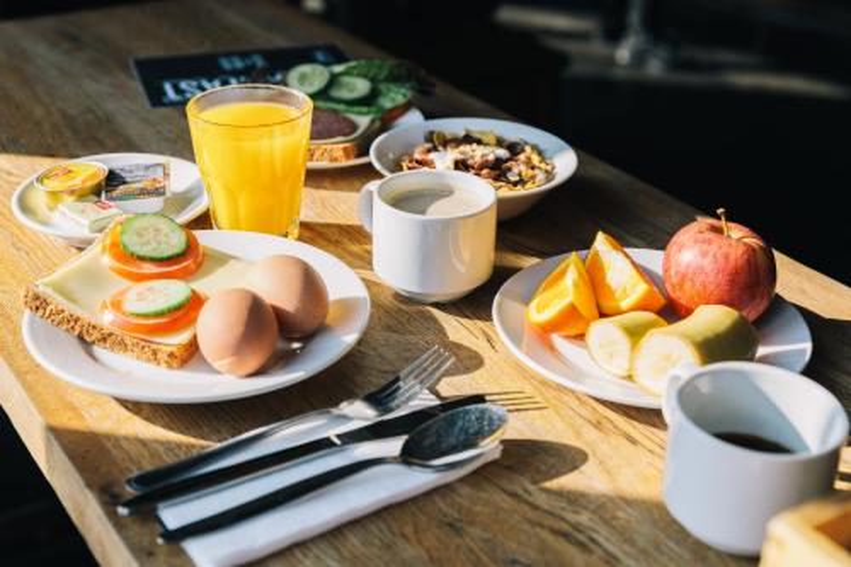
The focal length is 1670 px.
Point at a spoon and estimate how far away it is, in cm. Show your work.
Position in the image: (417, 452)
Endpoints: (162, 540), (506, 418)
Apparent size = sqrt((506 - 162)**2 + (540 - 418)**2) = 365 px
Physical size ~ 18.7 cm
Depth = focal length * physical size / apparent size = 1670 * 18.7 / 365 = 85.6 cm
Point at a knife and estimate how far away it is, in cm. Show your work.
Position in the image: (290, 453)
Endpoints: (116, 508), (484, 399)
Apparent size = sqrt((484 - 116)**2 + (508 - 399)**2) = 384 px
Physical size ~ 19.1 cm
Depth = focal length * physical size / apparent size = 1670 * 19.1 / 384 = 83.1 cm
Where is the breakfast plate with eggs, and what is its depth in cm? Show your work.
Position in the image: (193, 314)
Endpoints: (22, 320), (366, 307)
Apparent size = sqrt((366 - 22)**2 + (320 - 307)**2) = 344 px
Physical size ~ 19.0 cm
Depth = focal length * physical size / apparent size = 1670 * 19.0 / 344 = 92.2 cm
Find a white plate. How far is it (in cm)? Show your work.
Position in the image: (199, 370)
Endpoints: (53, 373), (366, 302)
Apparent size = sqrt((366 - 53)**2 + (373 - 302)**2) = 321 px
Physical size ~ 17.4 cm
Depth = focal length * physical size / apparent size = 1670 * 17.4 / 321 = 90.5 cm
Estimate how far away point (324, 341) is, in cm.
93.1
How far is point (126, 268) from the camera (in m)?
0.975
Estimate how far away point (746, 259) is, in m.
0.961
